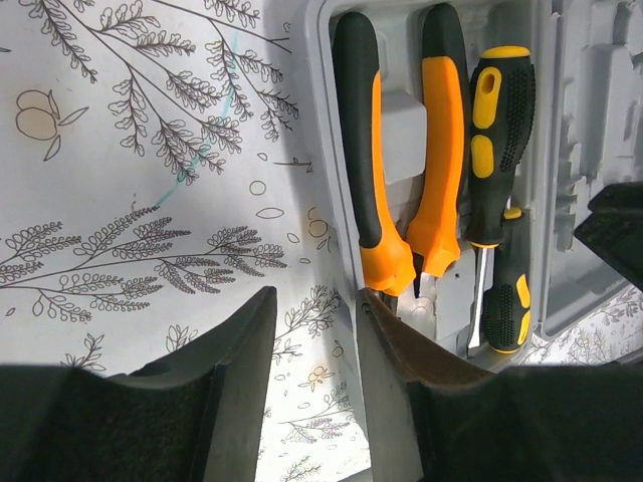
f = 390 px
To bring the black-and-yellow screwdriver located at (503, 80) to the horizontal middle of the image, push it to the left.
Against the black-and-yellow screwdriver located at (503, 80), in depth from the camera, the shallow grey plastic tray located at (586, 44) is farther.
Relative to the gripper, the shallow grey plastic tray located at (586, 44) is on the right.
